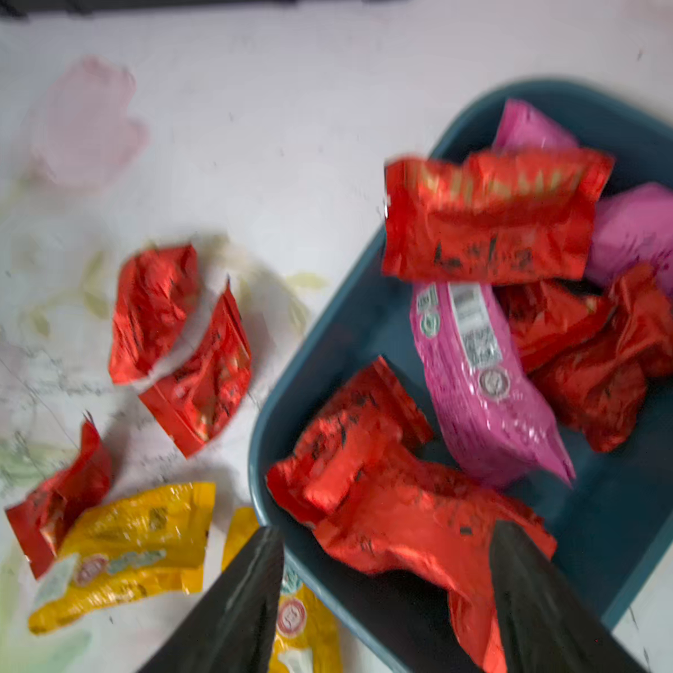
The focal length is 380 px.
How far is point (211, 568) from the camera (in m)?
0.239
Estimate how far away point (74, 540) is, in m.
0.216
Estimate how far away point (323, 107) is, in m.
0.271
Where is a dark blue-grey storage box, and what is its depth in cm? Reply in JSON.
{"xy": [614, 522], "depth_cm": 17.2}
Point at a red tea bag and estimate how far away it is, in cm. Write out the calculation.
Pixel: (42, 517)
Endpoints: (21, 546), (106, 449)
Apparent span = √((106 - 21)² + (546 - 449)²) = 129 px
True span ≈ 7.8 cm
Distance from the camera = focal length × true span / apparent span = 380 × 7.8 / 129 = 23.0 cm
